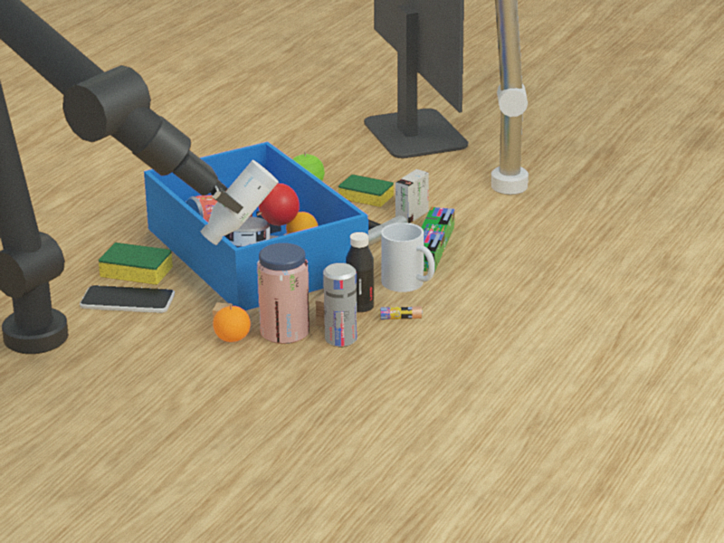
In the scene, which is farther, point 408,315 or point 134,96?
point 408,315

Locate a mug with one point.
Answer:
[404, 257]

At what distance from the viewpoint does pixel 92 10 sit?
4329 mm

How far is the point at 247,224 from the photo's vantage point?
3.04 meters

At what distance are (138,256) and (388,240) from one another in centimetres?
45.5

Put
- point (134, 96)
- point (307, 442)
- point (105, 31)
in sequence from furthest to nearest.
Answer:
point (105, 31), point (307, 442), point (134, 96)

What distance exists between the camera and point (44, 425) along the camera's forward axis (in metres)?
2.63

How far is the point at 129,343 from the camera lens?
2845mm

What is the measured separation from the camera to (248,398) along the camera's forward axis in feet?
8.82

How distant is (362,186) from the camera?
3.31 m

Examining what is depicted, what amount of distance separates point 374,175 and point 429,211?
10.73 inches

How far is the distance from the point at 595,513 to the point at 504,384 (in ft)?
1.19

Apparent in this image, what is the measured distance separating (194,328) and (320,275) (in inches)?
9.98

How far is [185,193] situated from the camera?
3.22 m

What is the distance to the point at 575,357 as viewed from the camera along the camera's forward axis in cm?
278.9

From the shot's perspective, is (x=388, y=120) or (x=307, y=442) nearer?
(x=307, y=442)

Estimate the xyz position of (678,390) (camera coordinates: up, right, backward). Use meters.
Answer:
(-0.188, 0.500, -2.694)

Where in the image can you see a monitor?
(431, 56)

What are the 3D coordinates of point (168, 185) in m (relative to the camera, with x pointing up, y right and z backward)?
(0.162, -0.362, -3.198)
